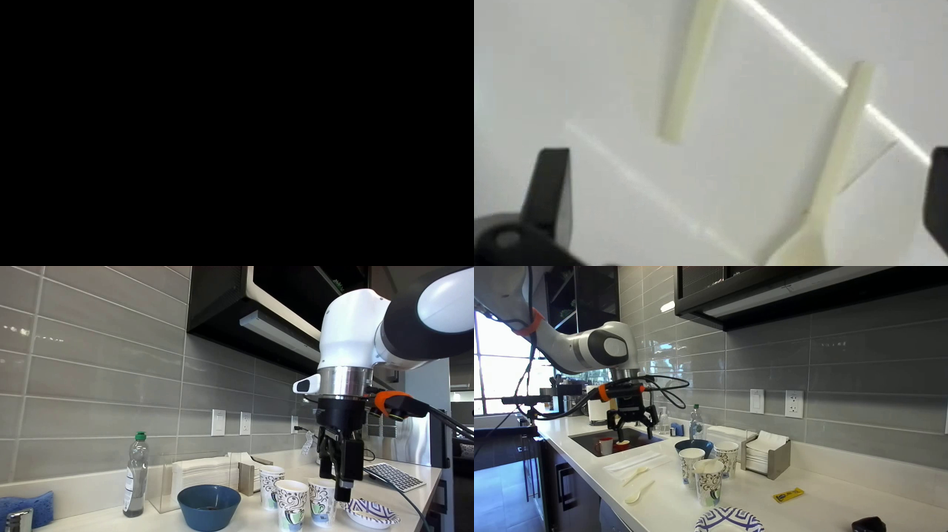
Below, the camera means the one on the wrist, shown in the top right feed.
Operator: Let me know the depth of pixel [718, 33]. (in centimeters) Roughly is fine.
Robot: I'd say 32 cm.
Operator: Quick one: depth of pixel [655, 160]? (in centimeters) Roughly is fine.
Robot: It's 35 cm away.
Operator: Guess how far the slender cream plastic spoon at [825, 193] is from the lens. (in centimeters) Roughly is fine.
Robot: Around 36 cm.
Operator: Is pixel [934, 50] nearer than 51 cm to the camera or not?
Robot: yes
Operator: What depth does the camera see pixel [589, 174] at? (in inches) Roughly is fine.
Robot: Maybe 14 in.
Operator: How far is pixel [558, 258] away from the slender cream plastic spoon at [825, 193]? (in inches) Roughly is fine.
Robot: 10 in
